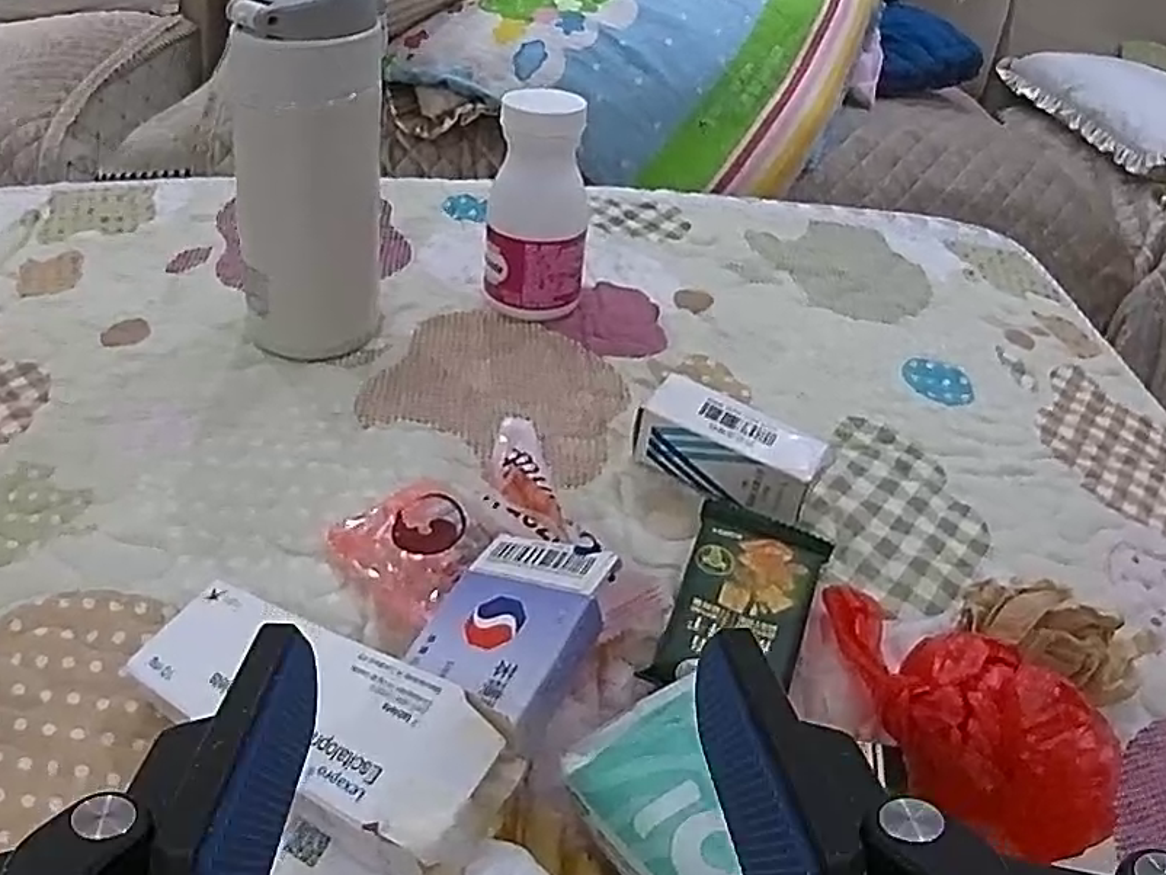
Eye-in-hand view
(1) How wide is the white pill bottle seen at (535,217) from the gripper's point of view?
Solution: 47 millimeters.
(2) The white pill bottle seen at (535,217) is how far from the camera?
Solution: 406 millimeters.
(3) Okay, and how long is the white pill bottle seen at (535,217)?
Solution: 111 millimeters.
